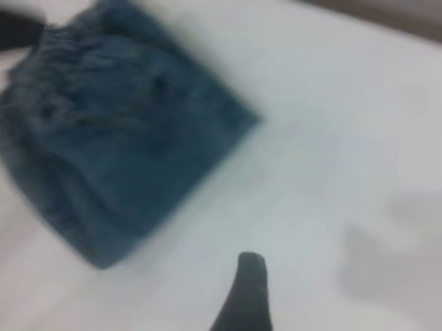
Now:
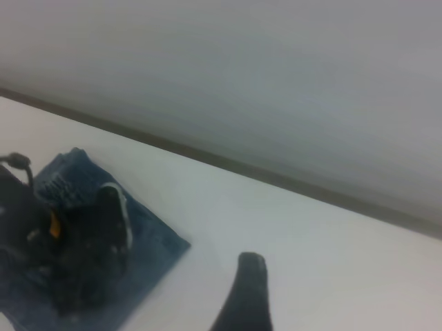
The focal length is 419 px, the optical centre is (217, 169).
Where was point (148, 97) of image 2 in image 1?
out of view
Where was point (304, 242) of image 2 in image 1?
out of view
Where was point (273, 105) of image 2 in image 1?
out of view
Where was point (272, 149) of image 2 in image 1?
out of view
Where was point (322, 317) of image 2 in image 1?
out of view
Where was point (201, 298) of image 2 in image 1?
[288, 210]
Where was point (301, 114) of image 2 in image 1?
out of view
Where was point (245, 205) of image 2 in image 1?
[362, 76]
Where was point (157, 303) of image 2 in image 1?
[229, 213]
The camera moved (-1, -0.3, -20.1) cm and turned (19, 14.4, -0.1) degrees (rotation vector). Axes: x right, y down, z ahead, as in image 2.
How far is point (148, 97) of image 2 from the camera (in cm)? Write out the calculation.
In image 1: out of view, so can't triangulate
Depth by eye ≈ 69.2 cm
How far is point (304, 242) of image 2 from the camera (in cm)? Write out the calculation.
In image 1: out of view, so can't triangulate
Depth by eye ≈ 62.4 cm
